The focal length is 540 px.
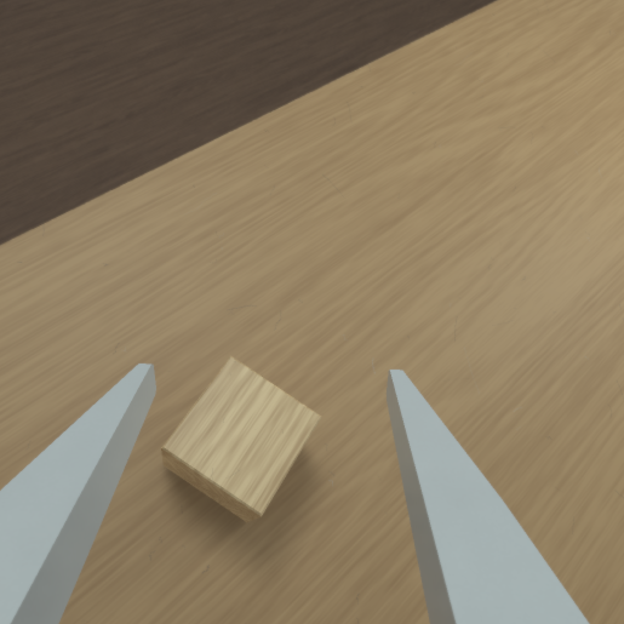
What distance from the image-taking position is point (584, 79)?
20.64 inches

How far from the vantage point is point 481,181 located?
436mm

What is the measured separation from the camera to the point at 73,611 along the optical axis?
0.845 ft

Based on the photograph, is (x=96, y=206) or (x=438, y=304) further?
(x=438, y=304)

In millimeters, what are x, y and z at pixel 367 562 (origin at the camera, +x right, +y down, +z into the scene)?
(31, 139, 297)

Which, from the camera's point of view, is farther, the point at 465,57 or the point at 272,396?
the point at 465,57

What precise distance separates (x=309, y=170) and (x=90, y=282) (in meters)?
0.176

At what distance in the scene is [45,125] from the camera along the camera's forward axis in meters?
1.349

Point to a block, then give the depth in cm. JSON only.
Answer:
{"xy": [239, 440], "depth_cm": 25.3}

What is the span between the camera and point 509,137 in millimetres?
465

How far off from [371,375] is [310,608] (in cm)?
13.7

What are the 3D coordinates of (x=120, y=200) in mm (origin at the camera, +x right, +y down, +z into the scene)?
(-126, -73, 353)

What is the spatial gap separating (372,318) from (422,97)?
0.720 ft

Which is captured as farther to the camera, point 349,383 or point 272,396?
point 349,383

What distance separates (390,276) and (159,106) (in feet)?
4.238

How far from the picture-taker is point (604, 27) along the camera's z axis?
1.868 ft

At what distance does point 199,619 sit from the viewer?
0.879 feet

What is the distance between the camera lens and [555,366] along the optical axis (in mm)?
380
